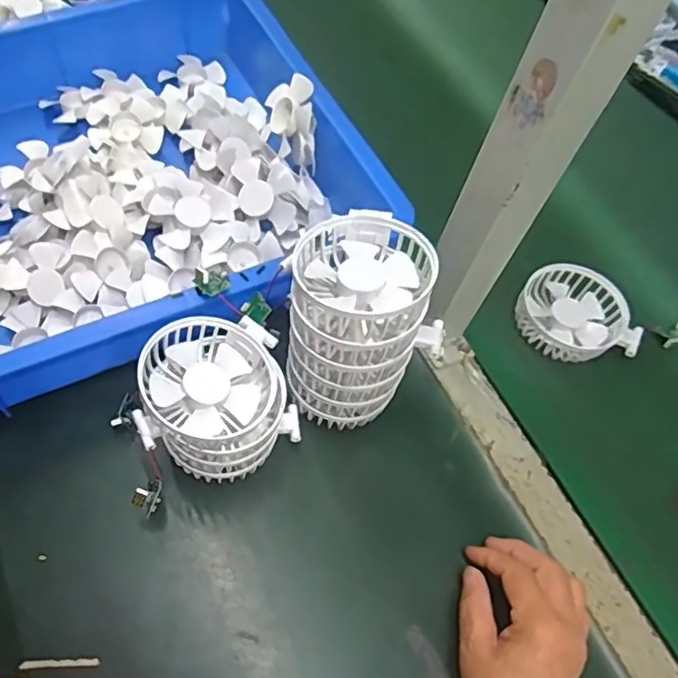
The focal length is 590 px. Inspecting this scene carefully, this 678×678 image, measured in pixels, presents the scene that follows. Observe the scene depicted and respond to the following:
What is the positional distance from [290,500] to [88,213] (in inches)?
11.66

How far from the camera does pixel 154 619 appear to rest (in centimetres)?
37.9

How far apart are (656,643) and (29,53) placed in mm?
739

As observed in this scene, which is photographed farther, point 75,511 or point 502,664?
point 75,511

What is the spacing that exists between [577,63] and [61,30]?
0.498 m

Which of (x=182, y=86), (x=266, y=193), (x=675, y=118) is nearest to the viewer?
(x=266, y=193)

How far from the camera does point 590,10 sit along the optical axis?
12.37 inches

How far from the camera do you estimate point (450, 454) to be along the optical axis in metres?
0.481

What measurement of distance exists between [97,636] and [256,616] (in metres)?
0.113

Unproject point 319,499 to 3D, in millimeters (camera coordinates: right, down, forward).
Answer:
(-17, 127, 447)

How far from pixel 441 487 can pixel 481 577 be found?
7.7 centimetres

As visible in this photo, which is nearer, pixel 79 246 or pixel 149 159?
pixel 79 246

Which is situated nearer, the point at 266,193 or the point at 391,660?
the point at 391,660

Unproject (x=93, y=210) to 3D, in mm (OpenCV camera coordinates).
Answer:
(-211, -107, 491)

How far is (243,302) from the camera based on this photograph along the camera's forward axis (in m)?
0.446

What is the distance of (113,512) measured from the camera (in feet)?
1.340

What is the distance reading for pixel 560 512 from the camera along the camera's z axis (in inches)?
18.43

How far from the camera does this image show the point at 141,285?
1.581 feet

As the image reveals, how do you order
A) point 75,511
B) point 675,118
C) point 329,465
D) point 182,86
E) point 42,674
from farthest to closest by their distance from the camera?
1. point 675,118
2. point 182,86
3. point 329,465
4. point 75,511
5. point 42,674

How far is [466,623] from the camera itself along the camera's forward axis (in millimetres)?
390

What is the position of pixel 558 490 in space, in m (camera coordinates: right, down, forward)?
(0.168, 0.123, 0.477)

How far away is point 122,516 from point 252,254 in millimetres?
243

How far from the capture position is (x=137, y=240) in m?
0.509
